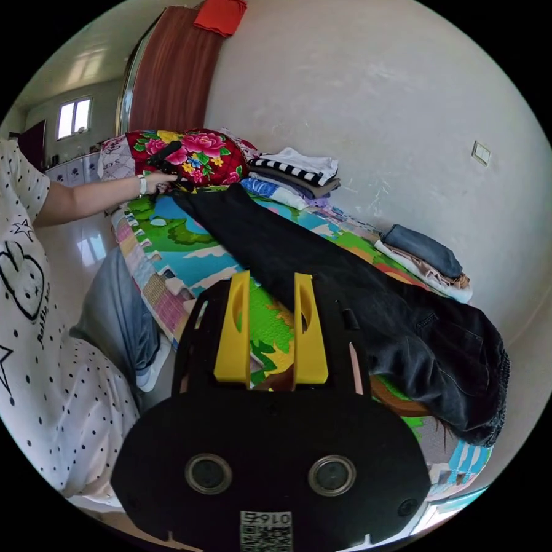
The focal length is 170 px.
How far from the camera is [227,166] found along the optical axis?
914 mm

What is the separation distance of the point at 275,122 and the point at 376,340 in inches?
57.19

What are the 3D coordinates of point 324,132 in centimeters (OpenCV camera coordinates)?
(31.8, -92.1, 86.1)

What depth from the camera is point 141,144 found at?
0.591m

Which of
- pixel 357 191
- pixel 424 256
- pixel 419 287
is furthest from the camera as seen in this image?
pixel 357 191

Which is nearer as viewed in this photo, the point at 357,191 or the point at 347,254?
the point at 347,254

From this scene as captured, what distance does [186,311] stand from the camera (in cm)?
27.4

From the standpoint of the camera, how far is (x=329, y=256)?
463mm

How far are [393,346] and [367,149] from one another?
1096mm

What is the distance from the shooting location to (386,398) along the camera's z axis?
194mm

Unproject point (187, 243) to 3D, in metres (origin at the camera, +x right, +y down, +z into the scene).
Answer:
(-0.234, -0.085, 0.415)

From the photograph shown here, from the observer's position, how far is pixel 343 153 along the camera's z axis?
0.872 meters

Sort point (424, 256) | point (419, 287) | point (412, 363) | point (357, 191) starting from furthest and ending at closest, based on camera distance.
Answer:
point (357, 191) > point (424, 256) > point (419, 287) > point (412, 363)

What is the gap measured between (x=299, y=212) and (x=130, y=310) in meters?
0.815

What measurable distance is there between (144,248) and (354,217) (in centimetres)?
113.0

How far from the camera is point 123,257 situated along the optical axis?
0.410 meters

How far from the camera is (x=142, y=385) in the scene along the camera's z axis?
0.538 meters

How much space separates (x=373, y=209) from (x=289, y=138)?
2.483 feet

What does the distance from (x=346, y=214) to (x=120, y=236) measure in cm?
120.7

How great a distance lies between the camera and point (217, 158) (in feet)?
2.871

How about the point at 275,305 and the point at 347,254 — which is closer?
the point at 275,305

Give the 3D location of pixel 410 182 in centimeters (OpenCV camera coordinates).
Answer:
(77.7, -53.2, 73.0)

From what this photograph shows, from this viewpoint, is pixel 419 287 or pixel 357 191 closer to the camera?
pixel 419 287
